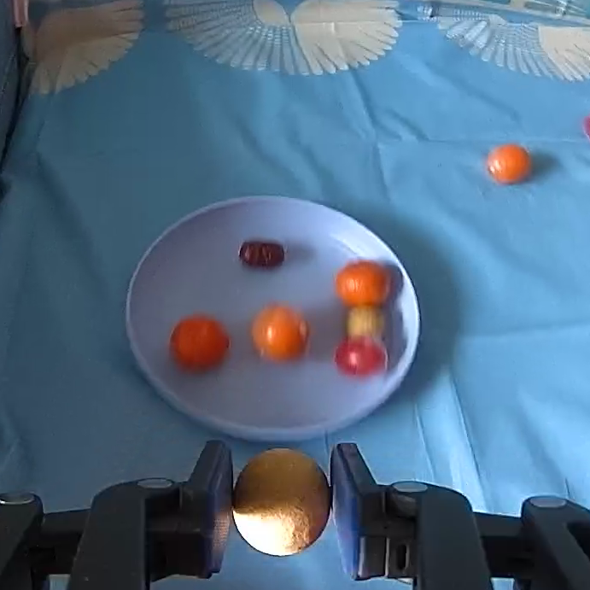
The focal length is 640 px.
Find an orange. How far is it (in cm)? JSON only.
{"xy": [282, 513], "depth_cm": 12.5}
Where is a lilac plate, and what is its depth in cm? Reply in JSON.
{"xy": [152, 281], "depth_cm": 43.4}
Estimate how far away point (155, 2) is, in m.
0.648
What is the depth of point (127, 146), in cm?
54.5
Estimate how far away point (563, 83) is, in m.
0.645
